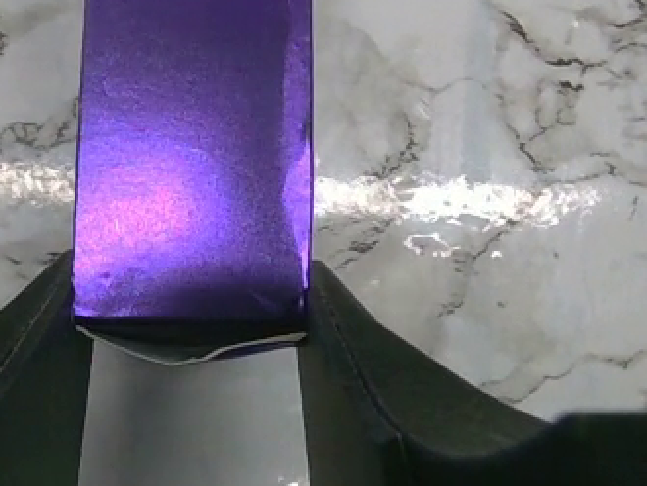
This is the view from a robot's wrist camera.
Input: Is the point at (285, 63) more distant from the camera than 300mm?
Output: No
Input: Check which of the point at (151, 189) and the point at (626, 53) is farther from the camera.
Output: point at (626, 53)
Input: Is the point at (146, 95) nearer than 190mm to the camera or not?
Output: Yes
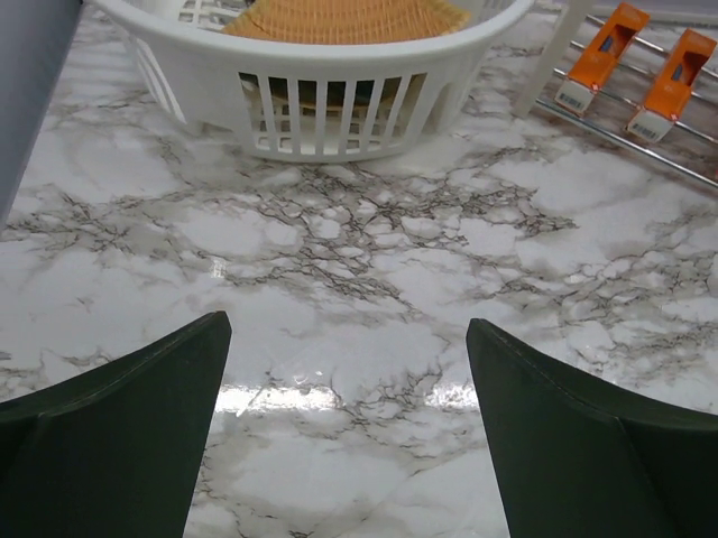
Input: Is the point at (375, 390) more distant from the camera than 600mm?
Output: No
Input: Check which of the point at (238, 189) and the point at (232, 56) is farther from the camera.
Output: point at (238, 189)
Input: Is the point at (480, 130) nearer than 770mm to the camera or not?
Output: Yes
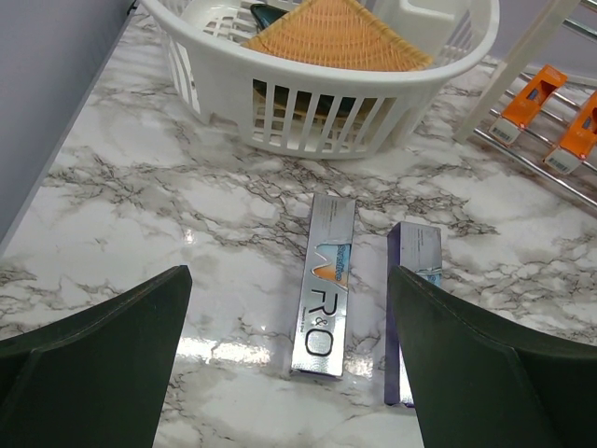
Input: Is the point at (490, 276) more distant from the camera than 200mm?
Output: Yes
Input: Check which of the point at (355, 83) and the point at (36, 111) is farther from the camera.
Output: point at (36, 111)
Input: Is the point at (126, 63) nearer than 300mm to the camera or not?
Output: No
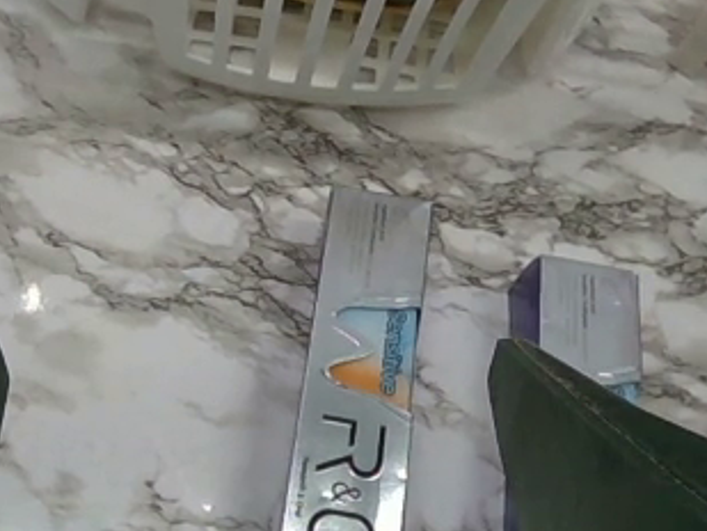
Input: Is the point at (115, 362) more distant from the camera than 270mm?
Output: Yes
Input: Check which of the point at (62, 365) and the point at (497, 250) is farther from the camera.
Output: point at (497, 250)
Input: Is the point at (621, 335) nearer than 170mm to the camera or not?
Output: No
